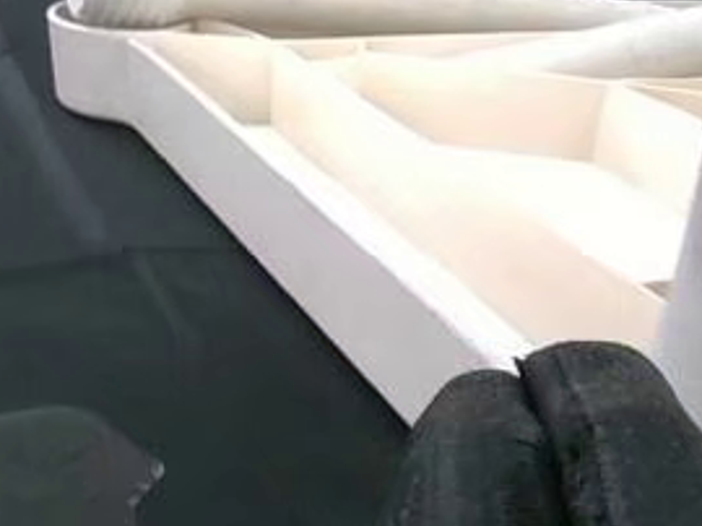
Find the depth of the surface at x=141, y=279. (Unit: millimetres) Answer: 302 mm
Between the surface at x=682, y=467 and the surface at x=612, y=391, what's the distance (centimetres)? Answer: 1.1 cm
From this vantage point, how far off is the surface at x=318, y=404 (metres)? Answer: 0.252 m
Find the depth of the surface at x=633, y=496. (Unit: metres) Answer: 0.066 m
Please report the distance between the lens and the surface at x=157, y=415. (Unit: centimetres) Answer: 24.5 cm
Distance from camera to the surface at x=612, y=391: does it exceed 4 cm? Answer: yep
